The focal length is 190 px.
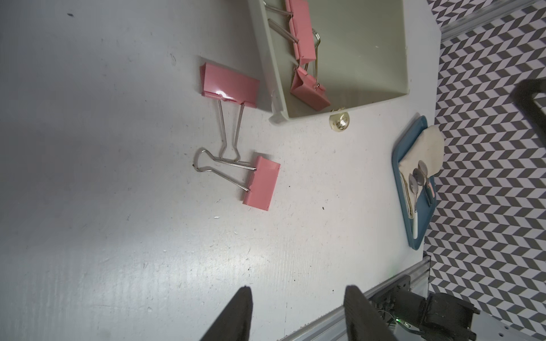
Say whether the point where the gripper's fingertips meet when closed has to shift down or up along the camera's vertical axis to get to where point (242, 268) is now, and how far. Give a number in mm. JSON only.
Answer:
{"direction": "down", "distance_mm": 41}

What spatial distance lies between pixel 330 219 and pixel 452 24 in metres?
0.757

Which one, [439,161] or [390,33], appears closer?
[390,33]

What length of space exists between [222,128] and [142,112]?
0.210ft

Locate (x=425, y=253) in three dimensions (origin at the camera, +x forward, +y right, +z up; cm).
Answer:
(68.9, 49.3, -23.8)

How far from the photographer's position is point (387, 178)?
1.436ft

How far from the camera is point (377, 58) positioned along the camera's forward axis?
0.813ft

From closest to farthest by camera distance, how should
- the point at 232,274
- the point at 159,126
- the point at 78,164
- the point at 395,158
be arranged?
the point at 78,164 → the point at 159,126 → the point at 232,274 → the point at 395,158

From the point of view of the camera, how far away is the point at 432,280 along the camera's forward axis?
0.673 m

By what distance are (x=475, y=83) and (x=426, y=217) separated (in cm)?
42.7

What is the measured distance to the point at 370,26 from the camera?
0.238 m

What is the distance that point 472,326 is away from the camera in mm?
343

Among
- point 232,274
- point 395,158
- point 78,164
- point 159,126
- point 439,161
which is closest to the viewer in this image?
point 78,164

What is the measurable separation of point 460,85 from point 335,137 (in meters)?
0.624

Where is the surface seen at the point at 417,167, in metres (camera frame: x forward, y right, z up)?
(0.514, 0.346, 0.040)

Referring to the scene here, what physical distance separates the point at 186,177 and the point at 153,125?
0.155 feet

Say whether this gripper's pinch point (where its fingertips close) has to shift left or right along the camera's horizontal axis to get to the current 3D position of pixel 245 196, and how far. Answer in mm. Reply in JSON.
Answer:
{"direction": "left", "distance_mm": 46}

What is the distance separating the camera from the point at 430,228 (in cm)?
68.1

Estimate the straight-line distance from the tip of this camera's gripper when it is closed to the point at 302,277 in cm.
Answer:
20.1

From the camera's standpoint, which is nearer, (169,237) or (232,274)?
(169,237)

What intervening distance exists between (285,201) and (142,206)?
15.0 cm

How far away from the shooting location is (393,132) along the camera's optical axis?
0.446 m

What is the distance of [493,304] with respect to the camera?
56.0 centimetres

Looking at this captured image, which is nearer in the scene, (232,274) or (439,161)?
(232,274)

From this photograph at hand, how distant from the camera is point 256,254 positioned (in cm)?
22.7

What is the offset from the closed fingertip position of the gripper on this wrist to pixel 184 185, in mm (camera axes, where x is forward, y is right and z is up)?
(79, -95, 47)

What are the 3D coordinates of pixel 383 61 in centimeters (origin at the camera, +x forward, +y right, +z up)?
(24.8, 12.3, 14.7)
